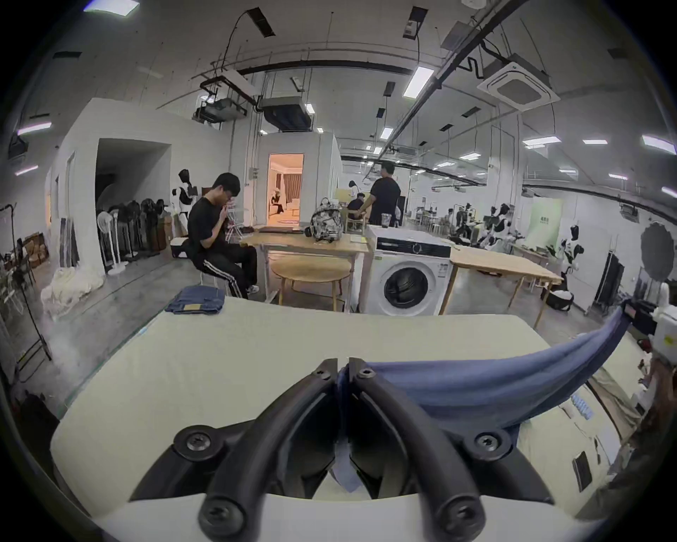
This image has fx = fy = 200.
(1) How far is the spot at (254, 368) from where the picture was taken in centimetres? Tell me briefly.
Solution: Around 55 cm.
(2) From where the camera sits, does the spot at (195, 244) lie nearer than the spot at (222, 146)? Return a boolean.
Solution: true
(3) Is the distance from the camera to the spot at (328, 194) smaller than the distance from the camera to the spot at (259, 270)? Return a boolean.
Solution: false
(4) Where along the depth axis is the spot at (327, 352), counting from the camera in centimetres? Tell me briefly.
Solution: Roughly 67 cm from the viewpoint.
(5) i need the depth for the spot at (185, 158)
[centimetres] Answer in a sentence.
Solution: I'd estimate 338 cm.
(6) How far would I have to move to get from the spot at (327, 352) to the spot at (222, 146) in a straight line in centimetres? Tell me briefly.
Solution: Estimated: 651 cm.
